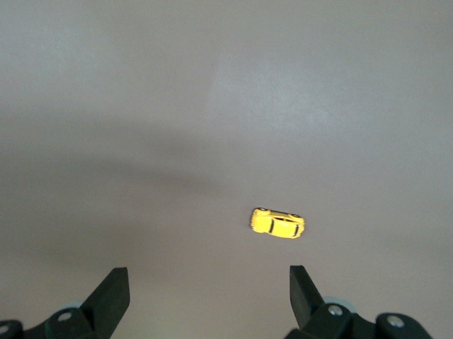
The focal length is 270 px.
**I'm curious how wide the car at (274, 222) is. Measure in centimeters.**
5.0 centimeters

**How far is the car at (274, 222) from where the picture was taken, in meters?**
0.530 meters

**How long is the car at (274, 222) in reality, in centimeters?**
10.5 centimeters

